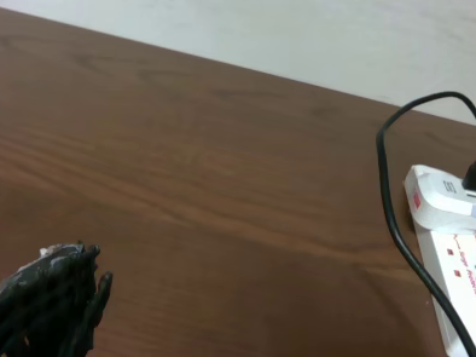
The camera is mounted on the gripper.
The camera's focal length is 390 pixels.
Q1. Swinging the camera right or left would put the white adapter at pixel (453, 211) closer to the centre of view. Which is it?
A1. right

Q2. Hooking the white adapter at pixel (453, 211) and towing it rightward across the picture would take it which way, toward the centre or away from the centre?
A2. away from the centre

